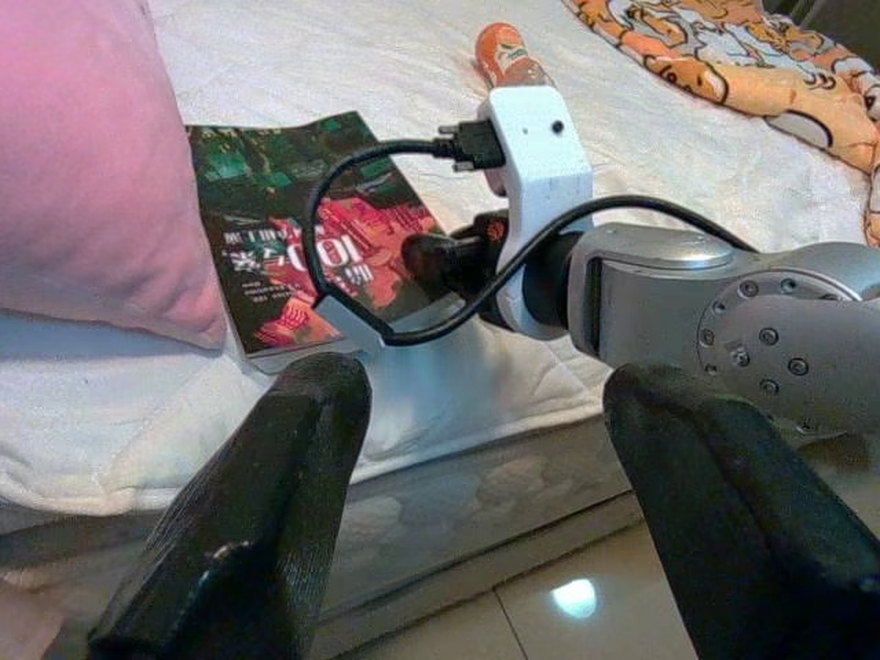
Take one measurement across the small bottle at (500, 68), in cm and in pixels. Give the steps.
True span: about 5.3 cm
Edge pixels: (487, 78), (526, 51)
Apparent span = sqrt((526 - 487)^2 + (78 - 51)^2) = 47 px
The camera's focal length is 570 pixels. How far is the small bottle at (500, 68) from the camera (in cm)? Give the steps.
Depth = focal length * true span / apparent span = 570 * 5.3 / 47 = 64.3 cm
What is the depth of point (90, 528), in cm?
25.7
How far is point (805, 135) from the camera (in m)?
0.817
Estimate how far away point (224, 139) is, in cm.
40.2
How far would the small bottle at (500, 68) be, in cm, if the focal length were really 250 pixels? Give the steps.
Depth = focal length * true span / apparent span = 250 * 5.3 / 47 = 28.2 cm
